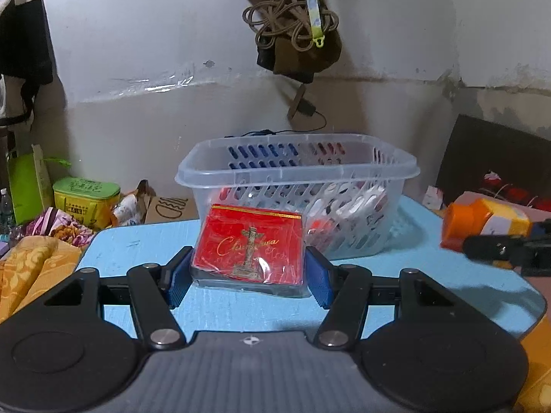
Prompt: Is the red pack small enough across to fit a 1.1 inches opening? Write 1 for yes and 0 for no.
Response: 0

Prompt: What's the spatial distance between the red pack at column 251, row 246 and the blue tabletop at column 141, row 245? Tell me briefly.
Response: 12.3 inches or so.

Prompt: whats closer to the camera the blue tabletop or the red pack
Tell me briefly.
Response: Should be the red pack.

